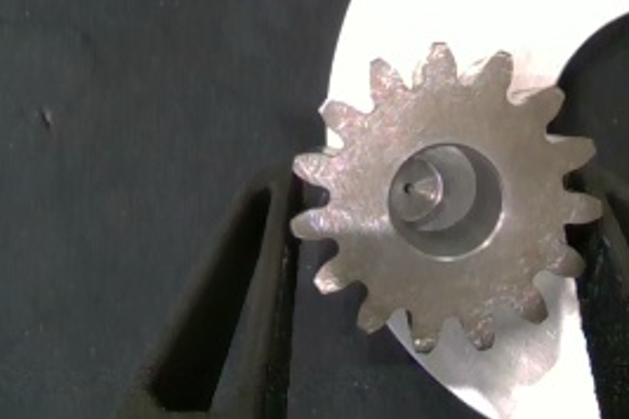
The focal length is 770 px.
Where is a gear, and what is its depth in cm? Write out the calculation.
Position in the image: (448, 213)
Endpoints: (446, 48), (446, 318)
Size in the image = 318 - 48 = 270 px
True size ≈ 3.8 cm
Depth = focal length × true size / size in the image = 770 × 3.8 / 270 = 10.8 cm
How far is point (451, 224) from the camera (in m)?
0.116
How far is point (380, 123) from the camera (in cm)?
10.5
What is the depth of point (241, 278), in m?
0.096
